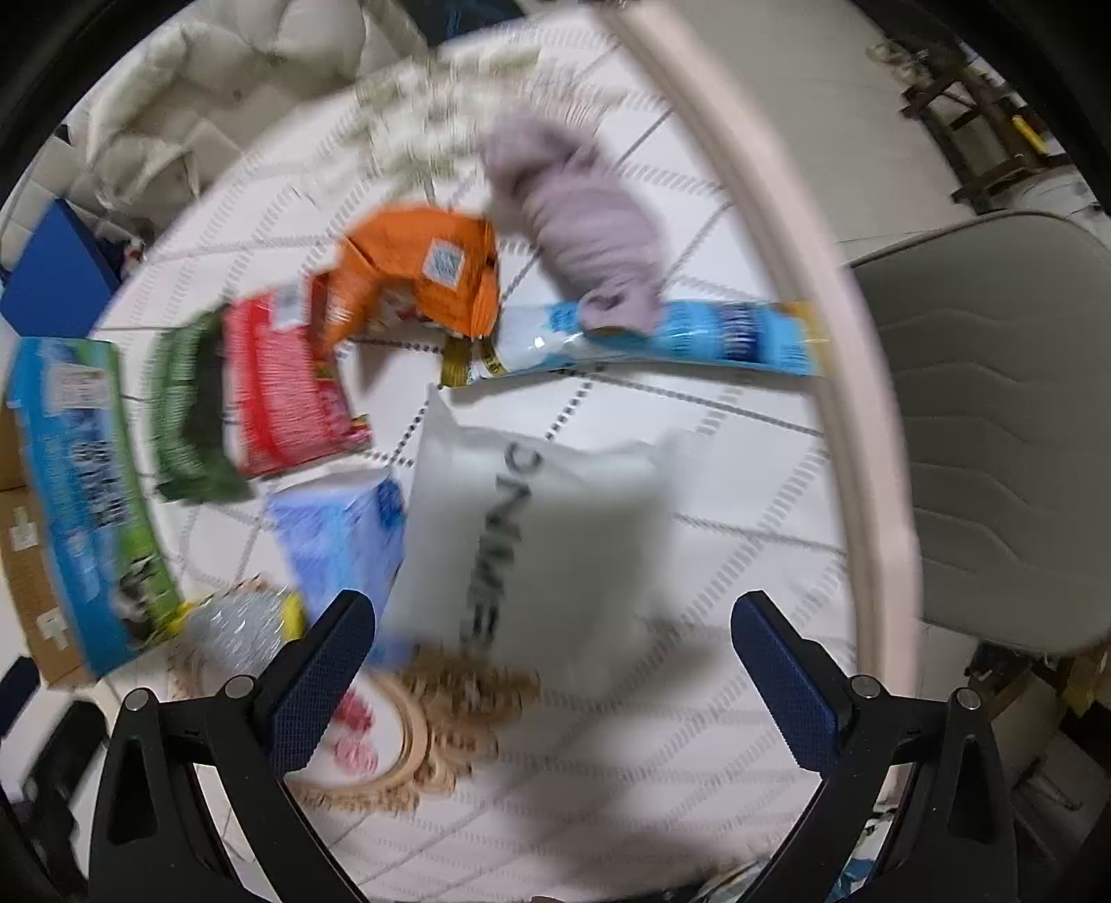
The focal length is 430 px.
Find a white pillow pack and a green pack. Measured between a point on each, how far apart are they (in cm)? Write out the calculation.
White pillow pack: at (534, 544), depth ≈ 18.8 cm
Green pack: at (191, 374), depth ≈ 18.1 cm
Difference in the image plane ≈ 22.5 cm
Depth difference = 18.8 − 18.1 = 0.7 cm
Distance = √(difference in the image plane² + depth difference²) = √(22.5² + 0.7²) = 22.5 cm
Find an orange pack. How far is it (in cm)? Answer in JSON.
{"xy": [441, 255], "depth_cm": 15.3}
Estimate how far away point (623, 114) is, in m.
0.16
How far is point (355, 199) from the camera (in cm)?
17.7
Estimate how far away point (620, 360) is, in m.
0.18
